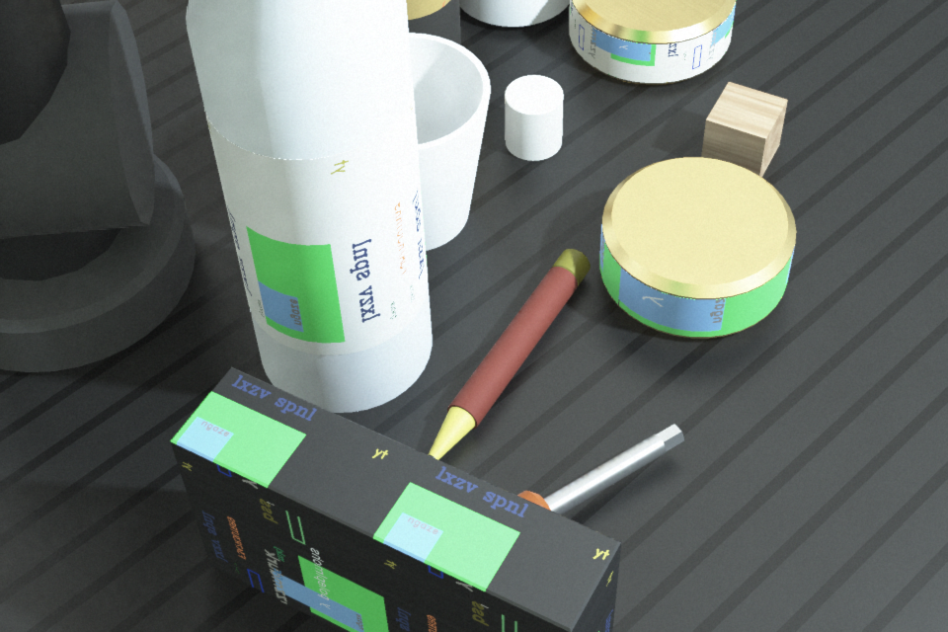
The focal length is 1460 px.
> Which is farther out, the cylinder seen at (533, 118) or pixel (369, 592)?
the cylinder seen at (533, 118)
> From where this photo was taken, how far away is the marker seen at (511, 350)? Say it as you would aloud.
six hundred twenty-six millimetres
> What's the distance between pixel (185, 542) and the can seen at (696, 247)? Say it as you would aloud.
two hundred forty-eight millimetres
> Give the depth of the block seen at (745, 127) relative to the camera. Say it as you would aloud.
six hundred eighty-six millimetres
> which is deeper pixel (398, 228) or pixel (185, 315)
pixel (185, 315)
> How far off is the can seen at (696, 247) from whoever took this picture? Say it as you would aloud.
six hundred thirty-two millimetres
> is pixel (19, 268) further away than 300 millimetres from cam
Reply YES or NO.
YES
